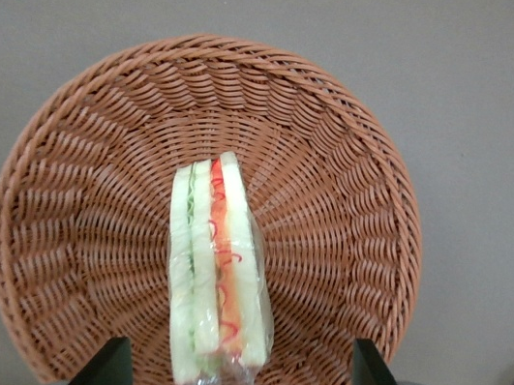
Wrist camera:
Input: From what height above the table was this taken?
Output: It's 12.1 inches up.
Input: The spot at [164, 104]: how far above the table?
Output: Its height is 0.7 inches.
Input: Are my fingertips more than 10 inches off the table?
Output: no
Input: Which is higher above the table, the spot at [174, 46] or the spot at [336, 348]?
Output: It's the spot at [174, 46].
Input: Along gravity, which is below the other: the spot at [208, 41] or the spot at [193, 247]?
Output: The spot at [208, 41] is lower.
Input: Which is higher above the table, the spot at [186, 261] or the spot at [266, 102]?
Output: The spot at [186, 261] is higher.
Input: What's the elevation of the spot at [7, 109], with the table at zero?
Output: It's 0.0 inches up.
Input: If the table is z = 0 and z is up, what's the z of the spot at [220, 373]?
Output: It's 4.8 inches up.
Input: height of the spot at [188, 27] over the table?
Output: It's 0.0 inches up.
